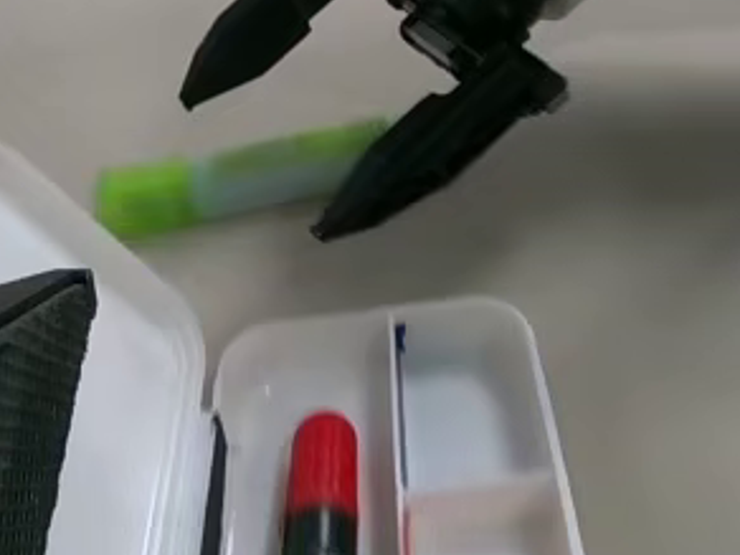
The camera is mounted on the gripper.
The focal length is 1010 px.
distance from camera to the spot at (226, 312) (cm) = 31
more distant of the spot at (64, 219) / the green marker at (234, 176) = green marker at (234, 176)
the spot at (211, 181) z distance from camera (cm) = 35
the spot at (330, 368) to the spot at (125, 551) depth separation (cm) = 7
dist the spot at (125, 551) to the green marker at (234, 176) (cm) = 16
